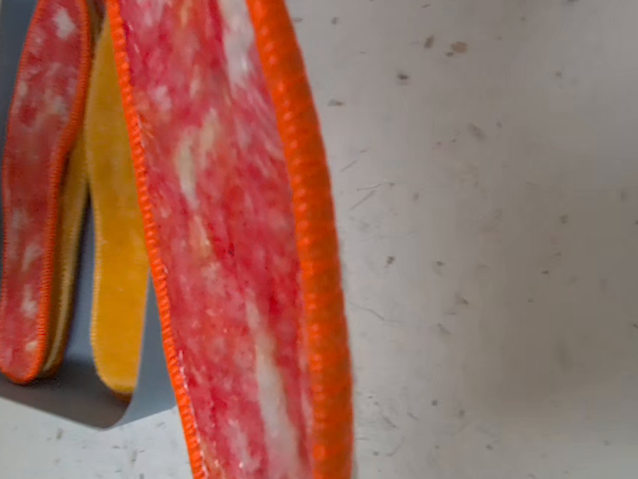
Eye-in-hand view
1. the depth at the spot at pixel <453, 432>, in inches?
7 in.
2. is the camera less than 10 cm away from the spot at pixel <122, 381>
No.
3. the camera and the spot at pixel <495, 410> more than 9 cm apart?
Yes.
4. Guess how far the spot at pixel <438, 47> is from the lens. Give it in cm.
23 cm.
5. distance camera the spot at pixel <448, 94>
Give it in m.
0.22 m.
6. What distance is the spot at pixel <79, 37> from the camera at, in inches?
13 in.
